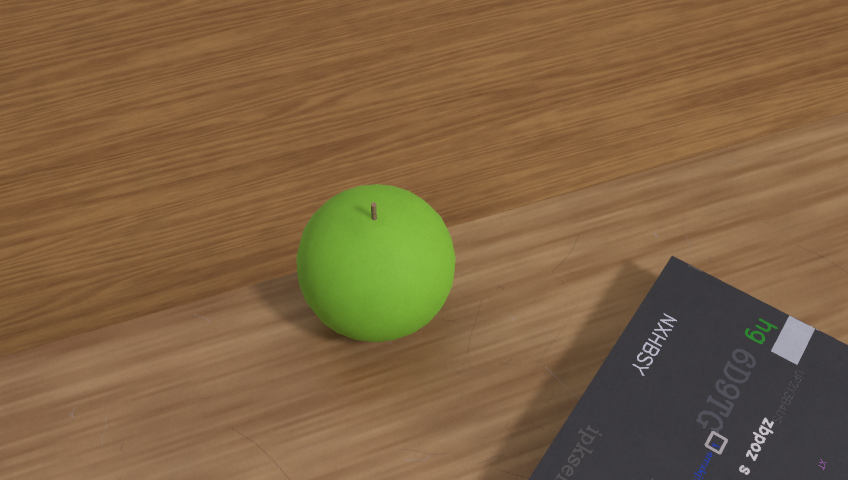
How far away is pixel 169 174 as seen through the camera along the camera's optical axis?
1.743 m

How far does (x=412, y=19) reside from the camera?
79.59 inches

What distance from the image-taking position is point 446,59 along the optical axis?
6.385 ft

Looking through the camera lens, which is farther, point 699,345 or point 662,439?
point 699,345

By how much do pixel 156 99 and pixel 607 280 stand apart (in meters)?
1.543

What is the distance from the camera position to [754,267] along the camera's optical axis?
1.644 ft

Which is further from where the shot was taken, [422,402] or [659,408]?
[422,402]

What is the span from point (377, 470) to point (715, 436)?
15.5 cm

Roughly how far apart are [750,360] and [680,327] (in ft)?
0.116

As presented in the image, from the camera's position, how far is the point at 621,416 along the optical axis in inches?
16.39

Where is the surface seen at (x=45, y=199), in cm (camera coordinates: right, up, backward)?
(-70.6, 7.5, -170.2)

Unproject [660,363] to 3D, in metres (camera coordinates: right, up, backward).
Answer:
(0.112, -0.059, -0.433)

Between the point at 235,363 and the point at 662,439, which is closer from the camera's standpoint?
the point at 662,439

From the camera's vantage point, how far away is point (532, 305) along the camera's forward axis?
48.4cm

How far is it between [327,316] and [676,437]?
0.170 meters

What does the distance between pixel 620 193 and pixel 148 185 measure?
1.355 m

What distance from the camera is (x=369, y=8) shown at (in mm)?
2042

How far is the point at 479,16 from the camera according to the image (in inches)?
79.97

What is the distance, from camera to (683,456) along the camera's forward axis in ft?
1.329

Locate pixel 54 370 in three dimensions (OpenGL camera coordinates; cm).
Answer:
(-18.5, -6.5, -45.7)

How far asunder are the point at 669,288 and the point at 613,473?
106mm
